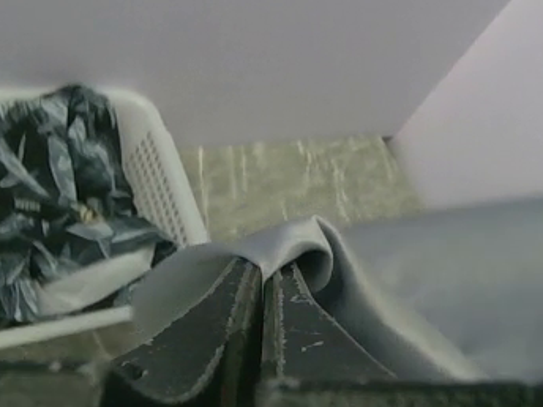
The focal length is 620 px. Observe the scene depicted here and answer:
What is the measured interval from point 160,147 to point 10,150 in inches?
6.06

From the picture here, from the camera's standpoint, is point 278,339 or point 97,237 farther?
point 97,237

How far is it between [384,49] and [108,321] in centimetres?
49.5

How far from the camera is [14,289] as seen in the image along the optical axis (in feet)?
1.778

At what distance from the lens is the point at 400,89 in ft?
2.979

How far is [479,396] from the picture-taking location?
1.29 inches

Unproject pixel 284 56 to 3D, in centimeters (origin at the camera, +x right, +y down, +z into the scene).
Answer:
(1.7, -17.9, 74.3)

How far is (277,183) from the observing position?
862 millimetres

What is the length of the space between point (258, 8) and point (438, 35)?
294 mm

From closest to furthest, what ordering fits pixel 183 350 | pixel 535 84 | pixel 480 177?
1. pixel 183 350
2. pixel 535 84
3. pixel 480 177

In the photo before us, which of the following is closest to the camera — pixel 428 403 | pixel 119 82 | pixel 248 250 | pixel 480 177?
pixel 428 403

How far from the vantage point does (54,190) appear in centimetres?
61.0

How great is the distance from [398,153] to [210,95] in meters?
0.398

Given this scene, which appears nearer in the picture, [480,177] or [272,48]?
[272,48]

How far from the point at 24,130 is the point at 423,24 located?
1.648ft

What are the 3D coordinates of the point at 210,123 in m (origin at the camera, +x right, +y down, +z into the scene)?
(-0.078, -0.104, 0.809)

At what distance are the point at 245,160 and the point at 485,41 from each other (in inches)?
14.86

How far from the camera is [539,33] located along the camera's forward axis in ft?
2.573

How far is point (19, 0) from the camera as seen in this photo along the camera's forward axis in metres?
0.543

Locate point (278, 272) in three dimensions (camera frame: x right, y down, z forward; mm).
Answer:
(2, 14, 125)

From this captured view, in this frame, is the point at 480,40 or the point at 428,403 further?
the point at 480,40

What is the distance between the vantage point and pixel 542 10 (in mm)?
775

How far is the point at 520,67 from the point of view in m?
0.813
